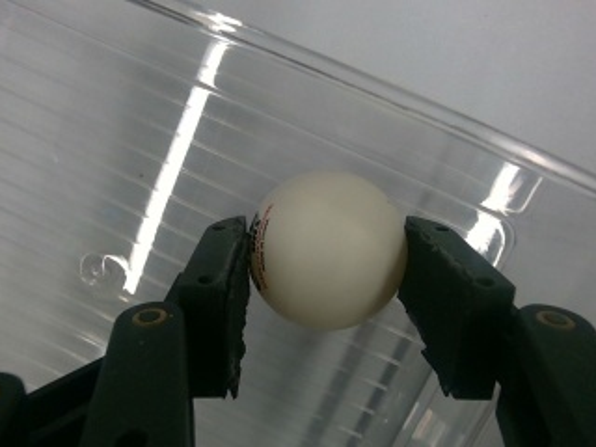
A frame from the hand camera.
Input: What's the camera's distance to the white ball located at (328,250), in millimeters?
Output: 75
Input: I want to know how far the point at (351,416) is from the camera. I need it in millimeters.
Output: 152
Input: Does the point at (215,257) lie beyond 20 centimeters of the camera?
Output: No.
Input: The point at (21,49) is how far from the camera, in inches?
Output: 5.7
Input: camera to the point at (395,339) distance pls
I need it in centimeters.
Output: 14.6
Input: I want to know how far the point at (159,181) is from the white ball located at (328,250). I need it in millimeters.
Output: 92
